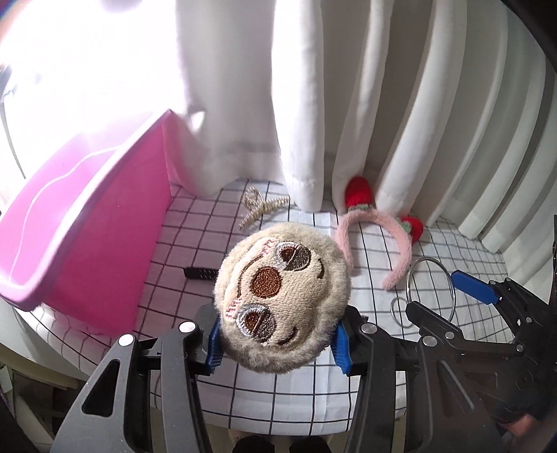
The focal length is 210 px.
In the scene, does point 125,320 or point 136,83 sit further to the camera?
point 136,83

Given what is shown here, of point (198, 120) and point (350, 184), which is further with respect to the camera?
point (350, 184)

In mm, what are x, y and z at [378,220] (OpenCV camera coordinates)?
(195, -25, 386)

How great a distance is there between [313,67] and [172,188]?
14.39 inches

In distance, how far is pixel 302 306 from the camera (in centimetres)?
8.1

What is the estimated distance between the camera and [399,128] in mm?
292

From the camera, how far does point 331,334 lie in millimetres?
83

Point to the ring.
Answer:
(430,259)

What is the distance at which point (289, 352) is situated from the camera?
0.077m

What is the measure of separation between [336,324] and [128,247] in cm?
25.8

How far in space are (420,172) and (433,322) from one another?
0.298m

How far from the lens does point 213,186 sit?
408mm

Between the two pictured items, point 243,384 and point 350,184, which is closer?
point 243,384

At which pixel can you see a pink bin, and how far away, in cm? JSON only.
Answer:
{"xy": [104, 227], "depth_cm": 16.4}

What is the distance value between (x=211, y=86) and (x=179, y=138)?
0.343ft

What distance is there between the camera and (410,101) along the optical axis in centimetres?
24.3

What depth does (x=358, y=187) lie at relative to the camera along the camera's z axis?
0.377 metres

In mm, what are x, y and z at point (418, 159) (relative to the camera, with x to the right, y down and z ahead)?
(234, -123, 285)

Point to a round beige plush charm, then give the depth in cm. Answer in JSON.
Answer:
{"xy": [282, 300], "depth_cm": 8.3}

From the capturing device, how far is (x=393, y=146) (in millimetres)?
316
